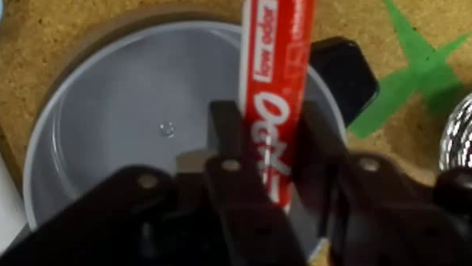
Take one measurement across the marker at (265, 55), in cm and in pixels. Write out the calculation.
True size: about 1.7 cm
Edges: (241, 53), (308, 59)
Size in pixels = sqrt((308 - 241)^2 + (59 - 53)^2) = 67 px
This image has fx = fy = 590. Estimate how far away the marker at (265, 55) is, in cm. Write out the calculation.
Distance from the camera = focal length * true size / size in pixels = 590 * 1.7 / 67 = 15.0 cm
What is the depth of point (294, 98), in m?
0.152
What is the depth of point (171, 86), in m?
0.269
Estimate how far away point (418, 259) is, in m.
0.091
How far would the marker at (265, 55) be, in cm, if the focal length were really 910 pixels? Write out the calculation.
Distance from the camera = focal length * true size / size in pixels = 910 * 1.7 / 67 = 23.1 cm
